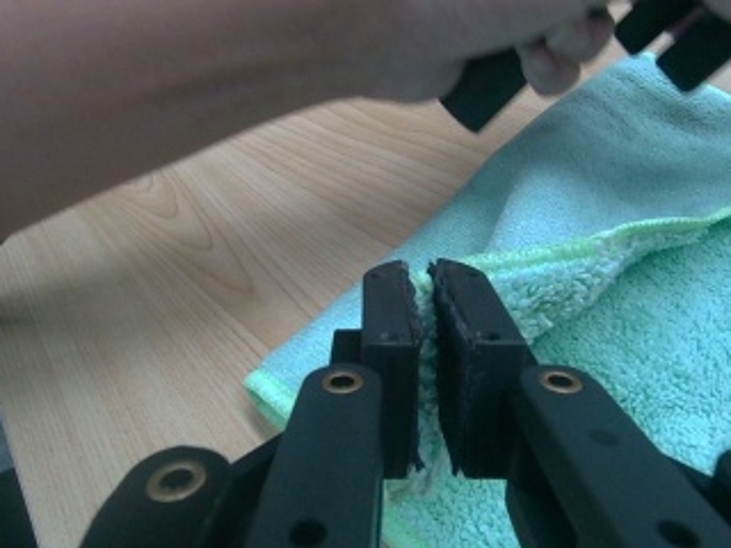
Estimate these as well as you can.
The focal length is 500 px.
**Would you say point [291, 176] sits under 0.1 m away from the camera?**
No.

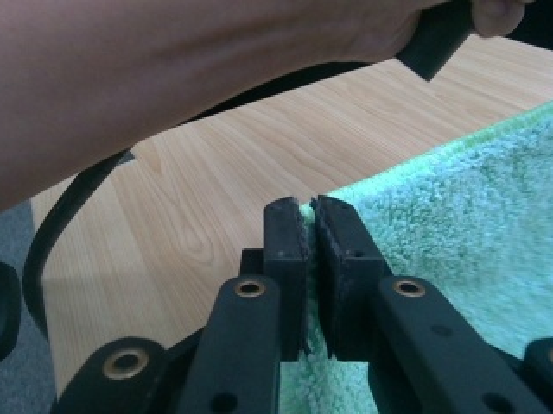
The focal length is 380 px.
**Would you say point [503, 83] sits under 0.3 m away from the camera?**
No.

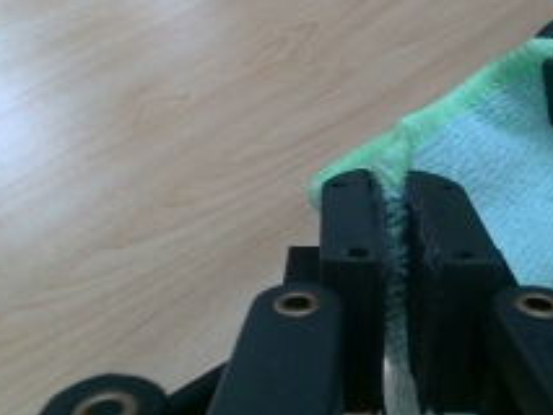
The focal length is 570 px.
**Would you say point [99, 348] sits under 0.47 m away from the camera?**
Yes.

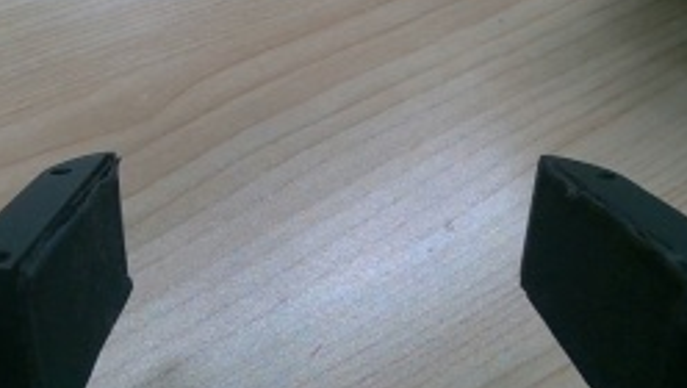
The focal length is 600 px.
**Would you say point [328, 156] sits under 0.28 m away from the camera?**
Yes.

